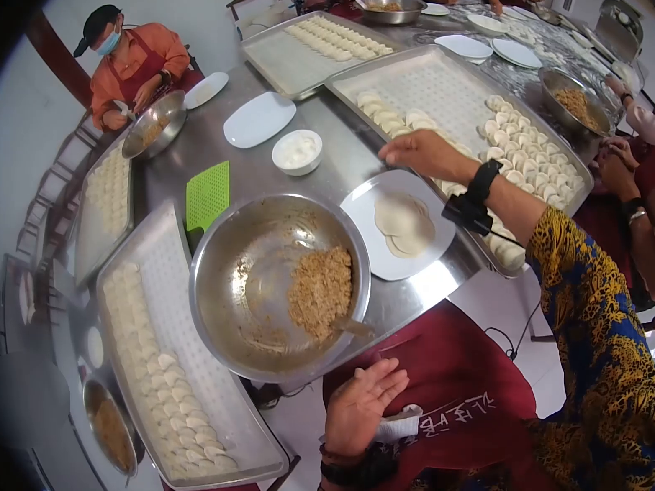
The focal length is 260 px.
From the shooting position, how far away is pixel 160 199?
676 millimetres

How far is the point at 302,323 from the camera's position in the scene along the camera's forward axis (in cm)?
39.8

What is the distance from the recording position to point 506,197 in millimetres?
241

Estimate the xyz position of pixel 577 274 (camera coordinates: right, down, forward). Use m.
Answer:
(0.263, 0.031, 0.173)

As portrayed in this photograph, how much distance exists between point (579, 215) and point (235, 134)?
3.243ft

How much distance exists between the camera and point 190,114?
68.6 cm

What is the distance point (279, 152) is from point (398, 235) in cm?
27.6

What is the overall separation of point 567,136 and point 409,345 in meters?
0.720

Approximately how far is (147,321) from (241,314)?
26.4cm

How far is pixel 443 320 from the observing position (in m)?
0.465

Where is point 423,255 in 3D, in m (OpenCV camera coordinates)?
(0.151, 0.015, 0.389)

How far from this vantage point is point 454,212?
0.977ft

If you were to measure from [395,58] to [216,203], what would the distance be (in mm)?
603

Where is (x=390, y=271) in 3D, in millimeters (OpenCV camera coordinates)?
(99, 42, 395)

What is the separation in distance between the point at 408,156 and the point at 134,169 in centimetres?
89.4

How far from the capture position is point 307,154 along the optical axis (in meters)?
0.460

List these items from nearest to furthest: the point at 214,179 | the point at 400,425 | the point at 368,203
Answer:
the point at 400,425 → the point at 368,203 → the point at 214,179

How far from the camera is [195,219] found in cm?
51.8

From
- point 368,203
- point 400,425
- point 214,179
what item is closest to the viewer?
point 400,425

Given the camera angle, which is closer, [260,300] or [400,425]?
[400,425]

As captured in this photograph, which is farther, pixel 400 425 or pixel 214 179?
pixel 214 179

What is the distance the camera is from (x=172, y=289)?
18.58 inches
